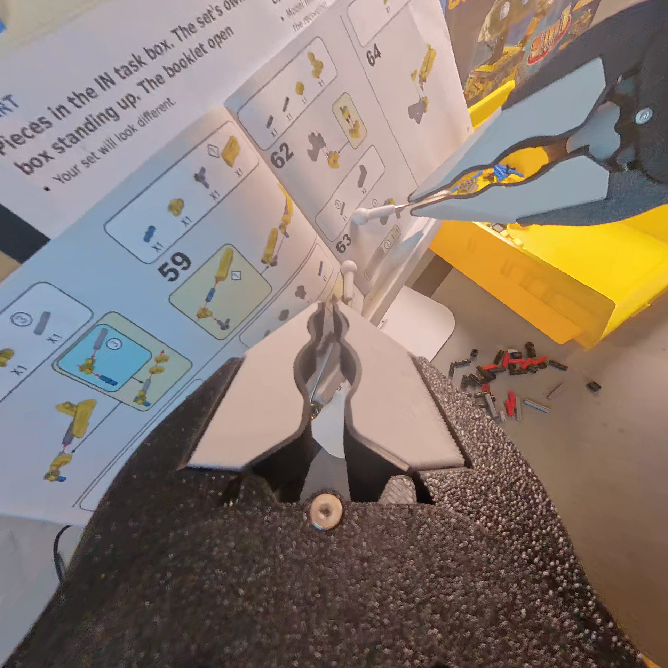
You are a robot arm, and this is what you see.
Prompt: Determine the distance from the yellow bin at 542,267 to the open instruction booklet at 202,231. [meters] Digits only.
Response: 0.277

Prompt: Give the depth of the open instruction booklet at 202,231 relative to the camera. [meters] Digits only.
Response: 0.116

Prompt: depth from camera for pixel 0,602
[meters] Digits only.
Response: 0.324

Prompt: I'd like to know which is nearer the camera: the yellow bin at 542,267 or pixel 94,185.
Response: pixel 94,185

